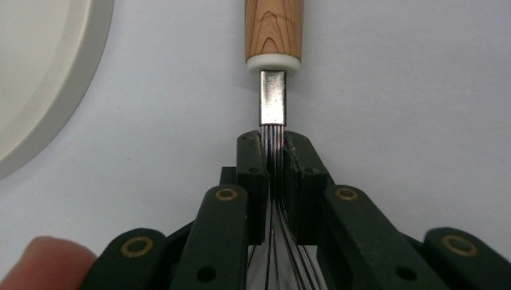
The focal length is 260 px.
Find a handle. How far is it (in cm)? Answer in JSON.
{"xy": [274, 27], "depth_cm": 9.7}
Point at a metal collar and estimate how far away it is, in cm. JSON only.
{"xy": [274, 98], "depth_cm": 9.0}
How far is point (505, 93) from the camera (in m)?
0.100
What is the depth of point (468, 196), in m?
0.101
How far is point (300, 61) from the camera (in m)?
0.102
